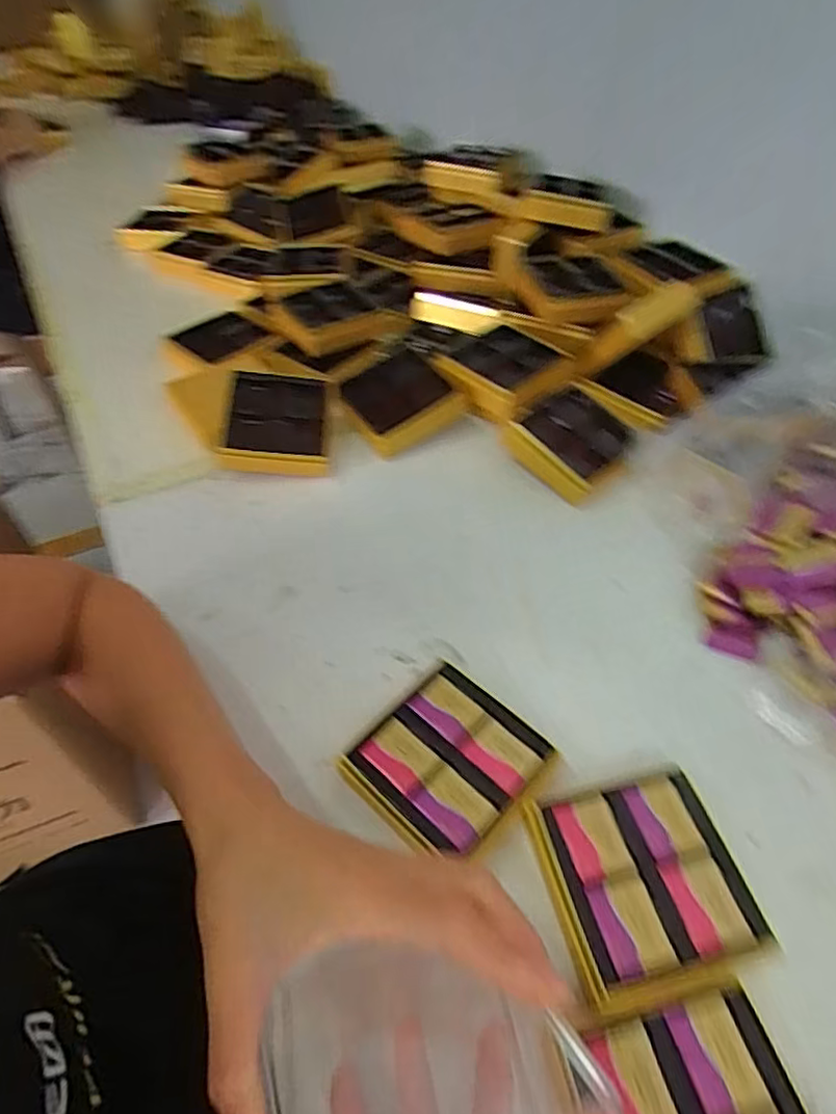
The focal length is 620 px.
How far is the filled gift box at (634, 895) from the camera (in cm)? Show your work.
Edges: (609, 784), (685, 993)
Physical span ≈ 12.0 cm
Span in the image = √((685 − 609)² + (993 − 784)²) = 222 px
Depth = focal length × physical span ÷ span in the image = 620 × 12.0 ÷ 222 = 33.5 cm
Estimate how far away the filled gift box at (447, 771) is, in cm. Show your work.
Edges: (504, 705), (391, 827)
Physical span ≈ 10.2 cm
Span in the image = √((504 − 391)² + (827 − 705)²) = 166 px
Depth = focal length × physical span ÷ span in the image = 620 × 10.2 ÷ 166 = 38.1 cm
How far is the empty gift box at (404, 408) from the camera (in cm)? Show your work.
Edges: (356, 428), (443, 376)
Physical span ≈ 10.0 cm
Span in the image = √((443 − 356)² + (428 − 376)²) = 101 px
Depth = focal length × physical span ÷ span in the image = 620 × 10.0 ÷ 101 = 61.4 cm
